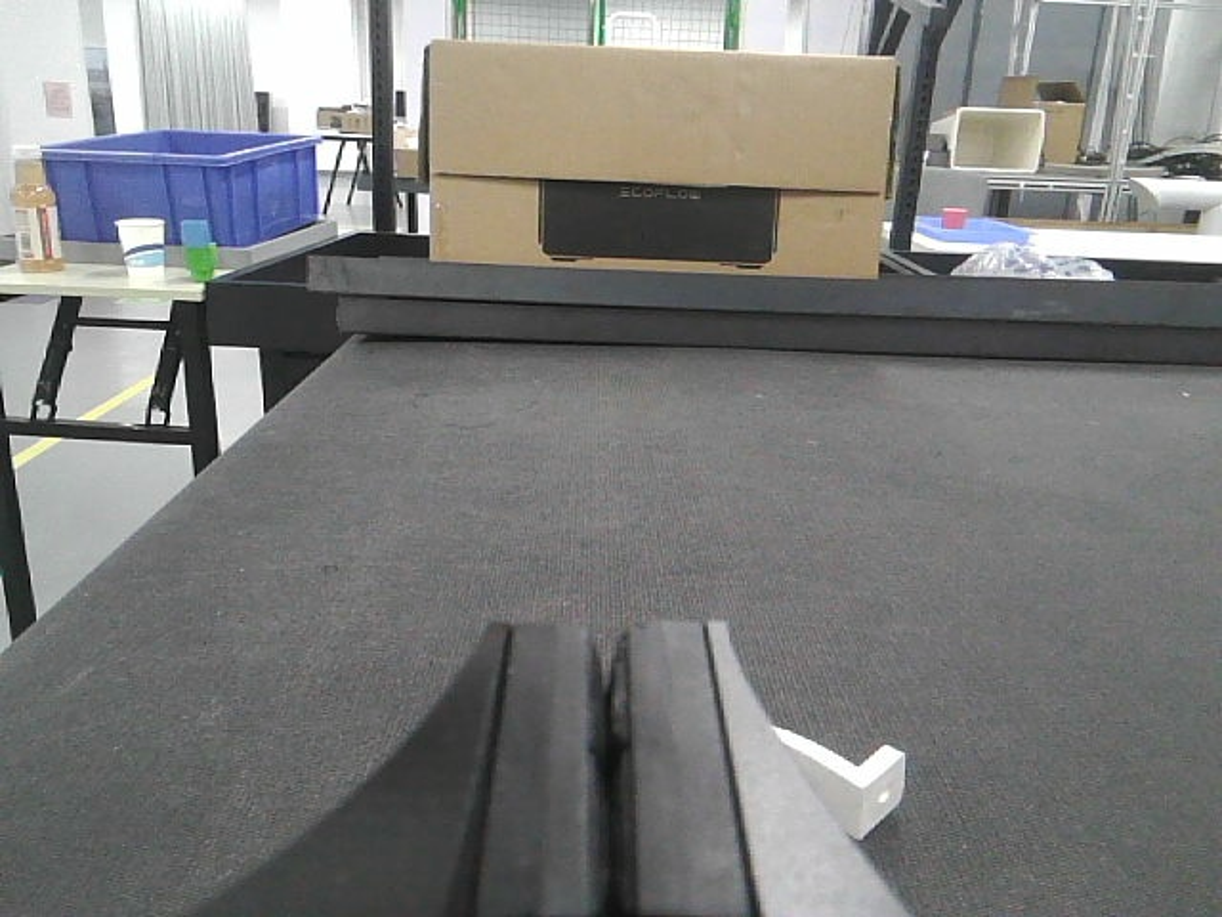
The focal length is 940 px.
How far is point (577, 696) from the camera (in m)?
0.092
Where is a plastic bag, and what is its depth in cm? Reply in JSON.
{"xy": [1007, 258], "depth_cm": 170.5}
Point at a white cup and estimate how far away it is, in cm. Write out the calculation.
Location: (142, 234)
Edges: (139, 217), (143, 280)
Apparent size = √((143 − 139)² + (280 − 217)²) = 63 px
Physical size ≈ 9.3 cm
Distance from the camera = focal length × physical size ÷ apparent size = 940 × 9.3 ÷ 63 = 138.8 cm
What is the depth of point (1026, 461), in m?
0.698
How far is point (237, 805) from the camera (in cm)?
33.6
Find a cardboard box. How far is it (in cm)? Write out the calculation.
Location: (583, 157)
Edges: (428, 150), (886, 168)
Apparent size = √((886 − 428)² + (168 − 150)²) = 458 px
Physical size ≈ 46.6 cm
Distance from the camera = focal length × physical size ÷ apparent size = 940 × 46.6 ÷ 458 = 95.6 cm
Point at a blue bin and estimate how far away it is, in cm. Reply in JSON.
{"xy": [249, 182], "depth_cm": 154.1}
